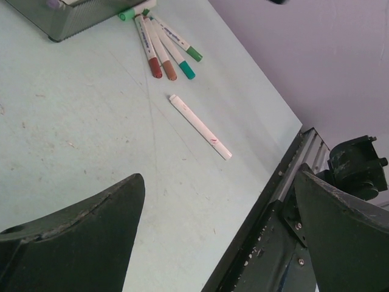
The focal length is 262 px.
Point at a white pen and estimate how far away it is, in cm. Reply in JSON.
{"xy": [199, 126], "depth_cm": 37.6}
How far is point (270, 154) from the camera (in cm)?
49.8
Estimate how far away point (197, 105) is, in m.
0.41
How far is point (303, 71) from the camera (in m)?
0.70
